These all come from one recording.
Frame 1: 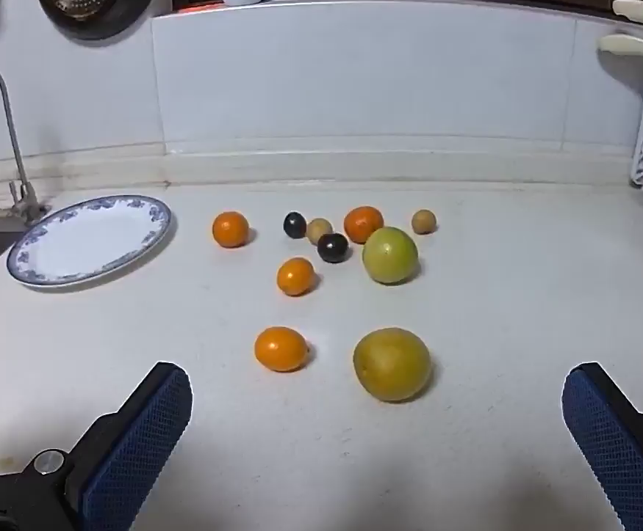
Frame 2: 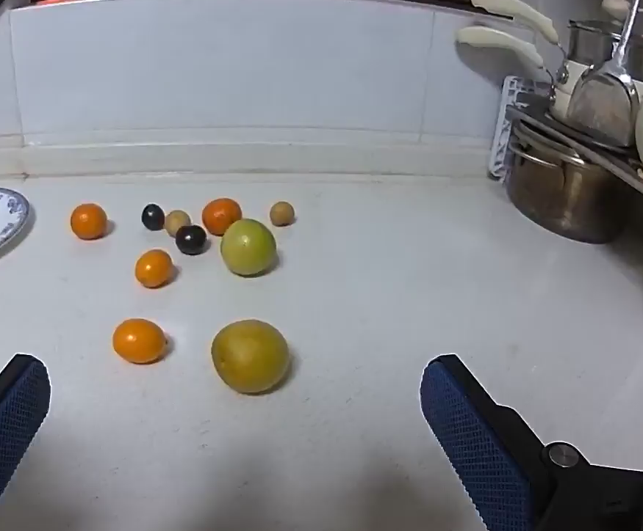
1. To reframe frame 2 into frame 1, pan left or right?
left
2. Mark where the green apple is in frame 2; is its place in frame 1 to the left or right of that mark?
right
